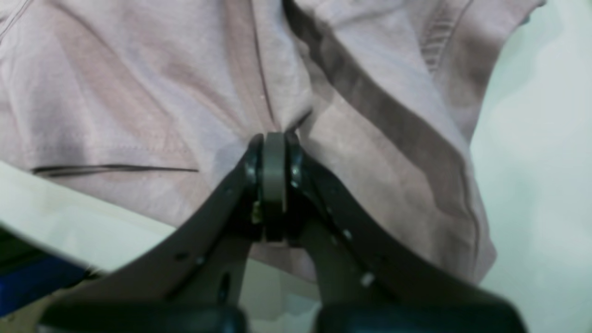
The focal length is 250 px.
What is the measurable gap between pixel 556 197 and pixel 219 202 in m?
0.141

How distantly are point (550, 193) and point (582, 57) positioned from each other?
0.061m

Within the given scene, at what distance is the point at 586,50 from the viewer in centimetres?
10.7

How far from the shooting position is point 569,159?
10.8 centimetres

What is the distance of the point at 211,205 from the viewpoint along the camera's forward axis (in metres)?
0.076

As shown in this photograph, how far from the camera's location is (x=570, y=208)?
0.353ft

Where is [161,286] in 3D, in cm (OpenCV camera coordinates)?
(-2.6, 2.3, 4.9)

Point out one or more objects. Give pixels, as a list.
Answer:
- shirt (139,92)

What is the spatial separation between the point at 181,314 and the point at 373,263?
39mm

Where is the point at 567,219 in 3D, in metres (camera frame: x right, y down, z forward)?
(0.118, 0.023, 0.108)

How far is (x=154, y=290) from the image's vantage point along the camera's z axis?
48 mm

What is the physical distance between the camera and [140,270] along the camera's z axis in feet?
0.173

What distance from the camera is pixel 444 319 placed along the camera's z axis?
0.037 metres

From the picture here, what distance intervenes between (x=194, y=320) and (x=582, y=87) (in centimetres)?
16.6

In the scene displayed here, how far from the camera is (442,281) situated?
0.168 feet
